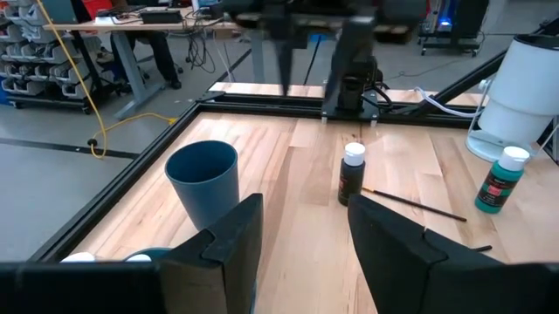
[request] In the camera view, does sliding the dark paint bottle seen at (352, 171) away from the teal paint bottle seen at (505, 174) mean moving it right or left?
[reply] Left
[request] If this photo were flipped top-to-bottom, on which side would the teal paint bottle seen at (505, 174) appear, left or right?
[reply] Right
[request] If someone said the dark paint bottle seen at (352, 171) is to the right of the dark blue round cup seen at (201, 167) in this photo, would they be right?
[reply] Yes
